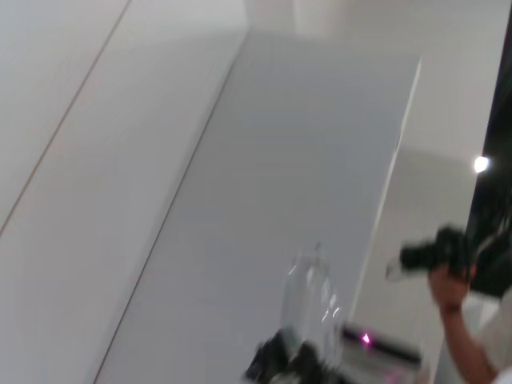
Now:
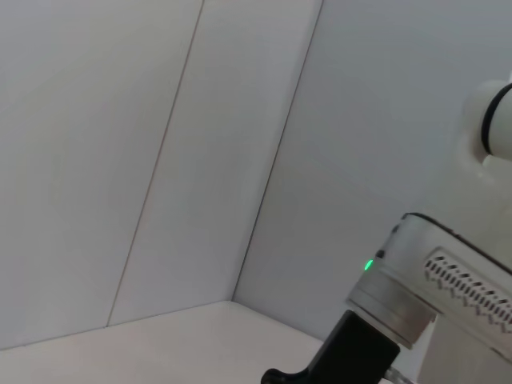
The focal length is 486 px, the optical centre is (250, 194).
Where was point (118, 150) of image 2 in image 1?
out of view
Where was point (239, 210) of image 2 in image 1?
[74, 367]
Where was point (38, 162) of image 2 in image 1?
out of view
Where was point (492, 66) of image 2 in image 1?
[352, 227]
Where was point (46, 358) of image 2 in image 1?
out of view
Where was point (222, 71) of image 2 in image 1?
[75, 198]
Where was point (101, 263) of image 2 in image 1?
out of view
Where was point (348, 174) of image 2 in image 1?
[210, 327]
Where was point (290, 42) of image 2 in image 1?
[158, 179]
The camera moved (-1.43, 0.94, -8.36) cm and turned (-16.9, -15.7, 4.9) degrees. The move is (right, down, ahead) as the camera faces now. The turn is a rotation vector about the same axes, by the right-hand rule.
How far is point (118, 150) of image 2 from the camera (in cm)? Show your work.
Same point in image 1: out of view, so can't triangulate
Depth ≈ 59.8 cm
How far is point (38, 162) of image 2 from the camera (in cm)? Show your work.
Same point in image 1: out of view, so can't triangulate
Depth ≈ 50.0 cm
